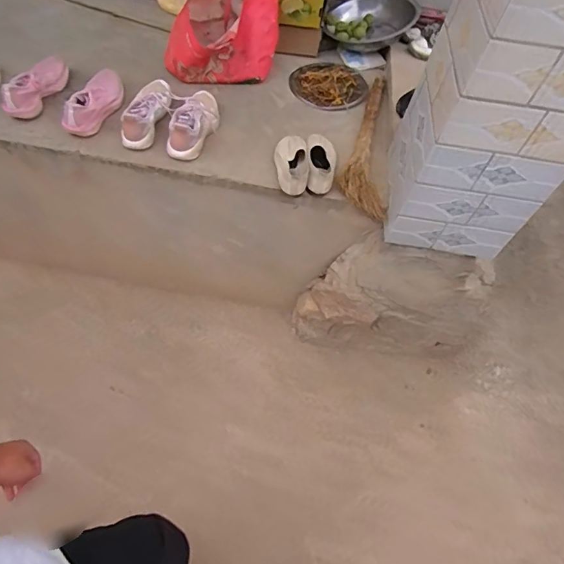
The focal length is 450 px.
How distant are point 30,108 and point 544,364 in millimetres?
1910

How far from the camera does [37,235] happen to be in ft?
4.986

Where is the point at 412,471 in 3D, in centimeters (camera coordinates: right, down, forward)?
(41.5, 60.7, 153.7)

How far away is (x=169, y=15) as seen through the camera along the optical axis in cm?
161.2

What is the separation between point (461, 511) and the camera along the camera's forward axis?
1.498 meters

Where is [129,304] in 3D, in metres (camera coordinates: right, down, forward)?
(-0.565, 0.082, 1.632)

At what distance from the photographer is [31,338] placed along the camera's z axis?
60.35 inches

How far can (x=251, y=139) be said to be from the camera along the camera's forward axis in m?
1.339

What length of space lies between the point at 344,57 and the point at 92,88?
87.5cm

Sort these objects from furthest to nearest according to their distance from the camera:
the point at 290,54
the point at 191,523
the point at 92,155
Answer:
1. the point at 290,54
2. the point at 191,523
3. the point at 92,155

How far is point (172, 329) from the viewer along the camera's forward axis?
163.0 centimetres

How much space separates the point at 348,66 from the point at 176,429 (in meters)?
1.383

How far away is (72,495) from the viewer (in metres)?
1.311

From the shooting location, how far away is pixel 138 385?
4.997ft

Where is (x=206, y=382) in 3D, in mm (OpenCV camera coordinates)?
(-267, 344, 1570)

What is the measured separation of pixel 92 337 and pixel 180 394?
372mm

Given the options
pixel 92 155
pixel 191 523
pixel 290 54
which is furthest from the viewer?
pixel 290 54

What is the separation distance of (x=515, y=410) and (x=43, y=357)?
1.642m

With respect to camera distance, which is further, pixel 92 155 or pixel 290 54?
pixel 290 54

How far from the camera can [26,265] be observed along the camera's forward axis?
5.263 feet

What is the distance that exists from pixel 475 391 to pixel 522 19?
125.2 centimetres

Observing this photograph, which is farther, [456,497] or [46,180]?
[456,497]

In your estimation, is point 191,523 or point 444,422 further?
point 444,422
